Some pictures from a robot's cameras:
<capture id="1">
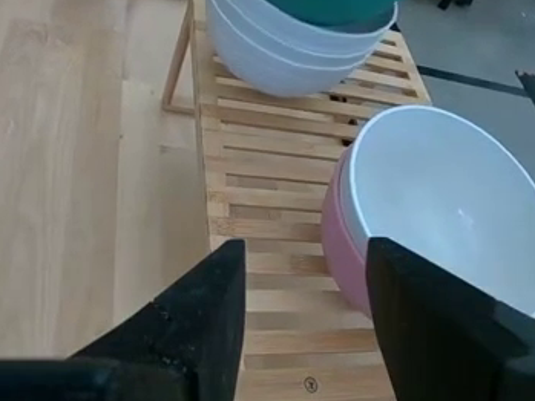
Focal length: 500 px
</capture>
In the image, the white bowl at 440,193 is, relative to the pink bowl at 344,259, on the right.
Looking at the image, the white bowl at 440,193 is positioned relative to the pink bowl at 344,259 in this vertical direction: up.
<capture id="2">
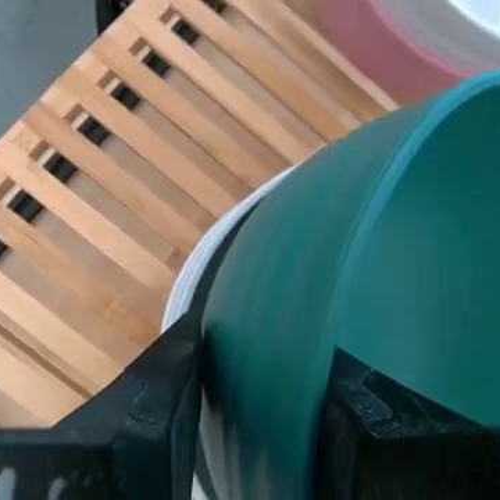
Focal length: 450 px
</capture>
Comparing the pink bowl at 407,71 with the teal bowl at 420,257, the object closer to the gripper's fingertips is the teal bowl.
